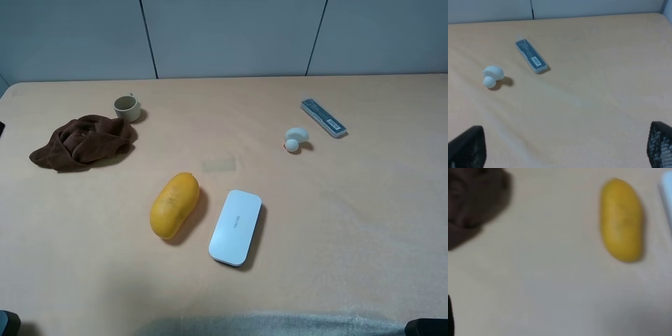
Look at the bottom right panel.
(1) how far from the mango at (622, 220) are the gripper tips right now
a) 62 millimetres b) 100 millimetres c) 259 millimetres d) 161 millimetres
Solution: c)
